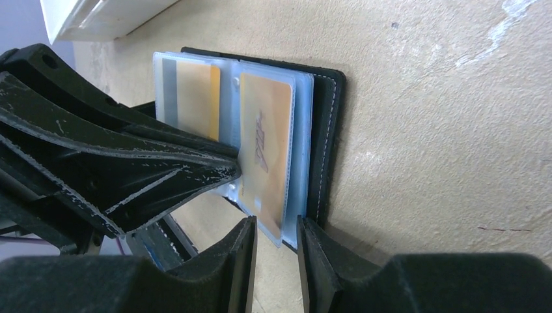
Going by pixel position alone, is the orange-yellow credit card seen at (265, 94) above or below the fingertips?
above
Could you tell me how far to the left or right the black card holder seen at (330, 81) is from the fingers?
0.9 inches right
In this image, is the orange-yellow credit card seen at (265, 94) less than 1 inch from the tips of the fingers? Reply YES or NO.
NO
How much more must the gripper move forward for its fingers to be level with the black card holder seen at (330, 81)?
~1.0 inches
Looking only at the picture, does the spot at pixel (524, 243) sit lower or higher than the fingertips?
lower
